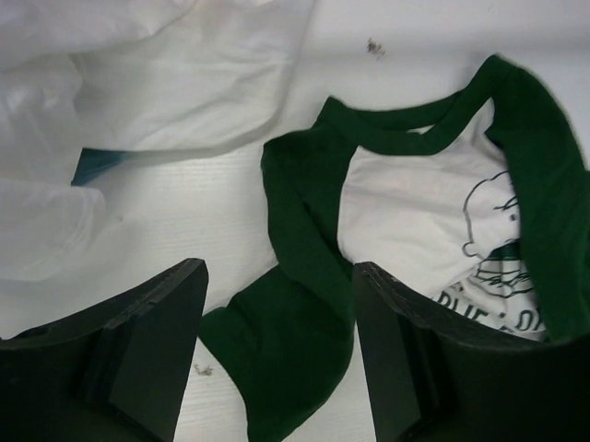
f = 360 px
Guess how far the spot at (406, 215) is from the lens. Approximately 30 cm.
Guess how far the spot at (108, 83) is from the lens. Approximately 27 cm.
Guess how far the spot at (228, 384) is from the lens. Approximately 34 cm.
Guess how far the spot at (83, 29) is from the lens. Approximately 22 cm.
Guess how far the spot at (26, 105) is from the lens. Approximately 19 cm.
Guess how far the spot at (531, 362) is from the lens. Approximately 4 cm.
